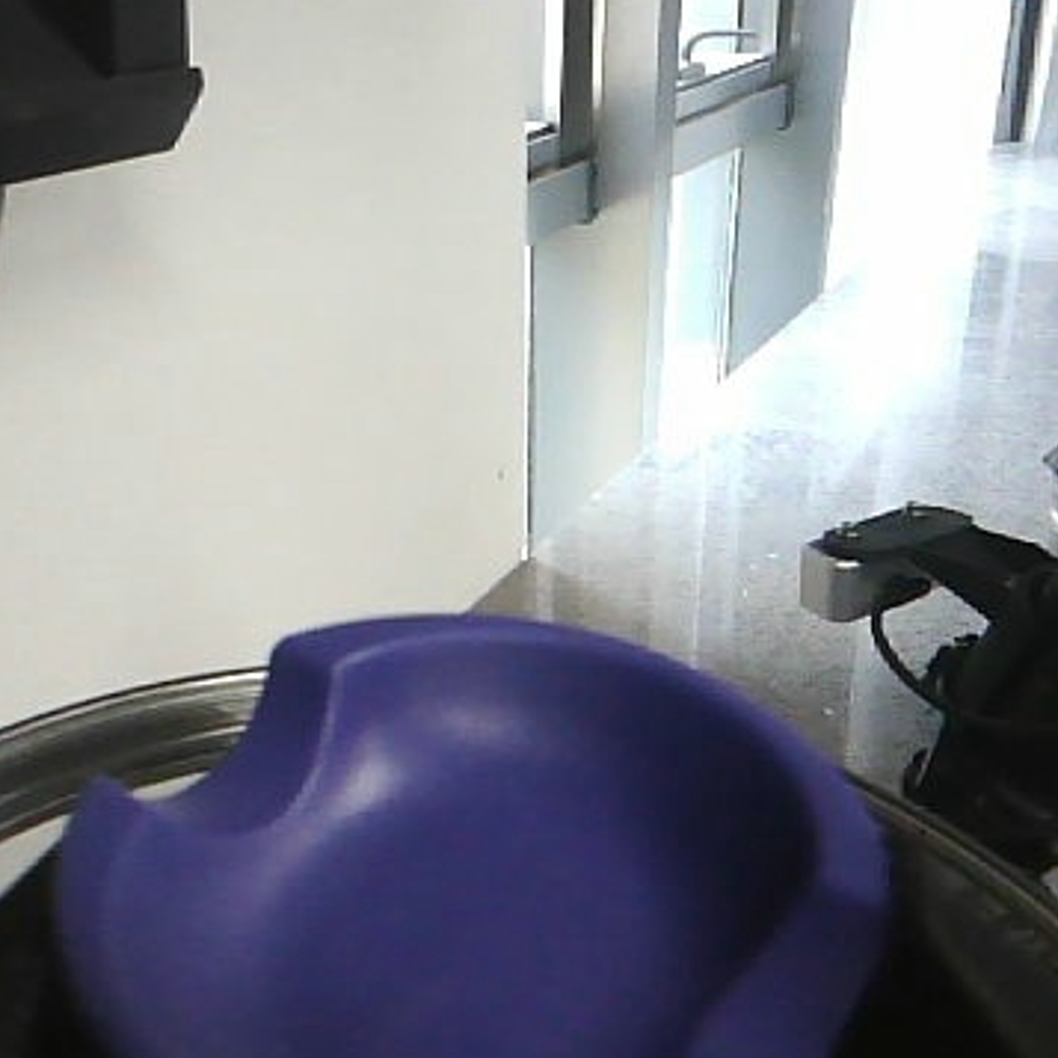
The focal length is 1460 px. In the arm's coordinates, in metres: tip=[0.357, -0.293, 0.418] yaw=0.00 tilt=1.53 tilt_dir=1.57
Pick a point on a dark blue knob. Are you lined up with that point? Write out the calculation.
Dark blue knob: at (472, 929)
Where the gripper would land if it went straight down: (486, 934)
Error right in the image ≈ -0.001 m
Error up in the image ≈ -0.009 m
Image right, in the arm's axes = (cos(yaw), sin(yaw)) = (cos(0.00), sin(0.00)) = (1.000, 0.000)
Image up, in the arm's axes = (-sin(yaw), cos(yaw)) = (0.000, 1.000)
Move = error right · image right + error up · image up = -0.001 · (1.000, 0.000) + (-0.009) · (0.000, 1.000) = (-0.001, -0.009) m
Target = tip + move = (0.357, -0.293) + (-0.001, -0.009) = (0.356, -0.302) m
Length of the move = √((-0.001)² + (-0.009)²) = 0.009 m
Lined up (within 0.02 m)? 0.009 < 0.02, so yes
